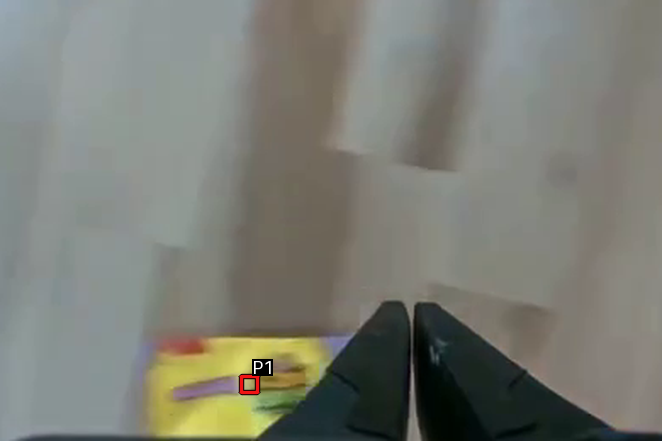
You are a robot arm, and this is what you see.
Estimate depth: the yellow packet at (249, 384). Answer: Roughly 200 mm.
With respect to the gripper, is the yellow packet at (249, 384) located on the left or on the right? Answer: Left.
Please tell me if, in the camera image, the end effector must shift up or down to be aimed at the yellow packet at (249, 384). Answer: Down.
